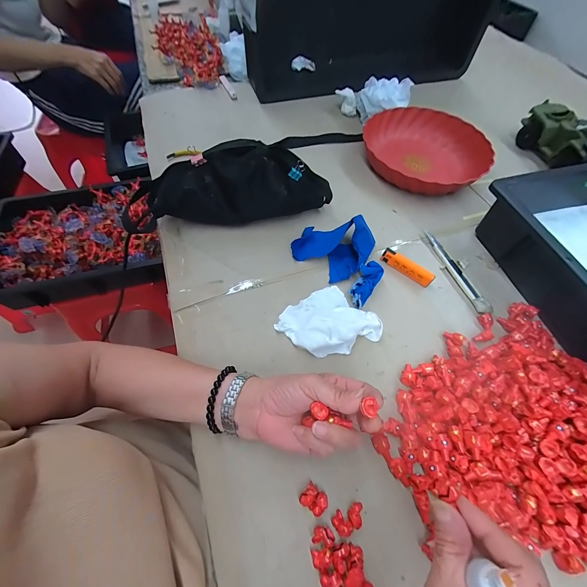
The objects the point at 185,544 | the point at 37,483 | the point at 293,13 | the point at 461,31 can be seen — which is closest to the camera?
the point at 37,483

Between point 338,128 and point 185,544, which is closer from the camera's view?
point 185,544

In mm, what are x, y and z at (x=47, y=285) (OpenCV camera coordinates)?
(-523, -16, 590)

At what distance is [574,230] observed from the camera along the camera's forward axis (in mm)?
477

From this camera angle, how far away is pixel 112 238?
0.67 m

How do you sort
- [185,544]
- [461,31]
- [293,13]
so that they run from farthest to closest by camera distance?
1. [461,31]
2. [293,13]
3. [185,544]

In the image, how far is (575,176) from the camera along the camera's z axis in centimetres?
43.9

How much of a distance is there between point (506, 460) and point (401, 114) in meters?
0.64

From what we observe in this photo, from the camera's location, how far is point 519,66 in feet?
2.60

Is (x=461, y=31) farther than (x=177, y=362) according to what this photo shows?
Yes

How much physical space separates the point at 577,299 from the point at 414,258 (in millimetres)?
200

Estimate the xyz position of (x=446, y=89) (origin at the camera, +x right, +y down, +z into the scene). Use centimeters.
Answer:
(44.3, -59.2, 80.5)

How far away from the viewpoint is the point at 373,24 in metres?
0.68

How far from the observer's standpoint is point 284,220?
467 mm

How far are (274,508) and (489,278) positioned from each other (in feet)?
1.42

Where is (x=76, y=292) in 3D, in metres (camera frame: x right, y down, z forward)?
(-0.499, -0.001, 0.639)

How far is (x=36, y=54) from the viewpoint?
2.336ft

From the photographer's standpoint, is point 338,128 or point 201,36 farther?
point 201,36

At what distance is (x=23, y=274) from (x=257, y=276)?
0.61 meters

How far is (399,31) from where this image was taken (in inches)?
28.10

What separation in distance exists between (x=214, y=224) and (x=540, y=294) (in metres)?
0.49

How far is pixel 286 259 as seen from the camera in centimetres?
42.7

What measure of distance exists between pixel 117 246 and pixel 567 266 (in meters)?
0.81
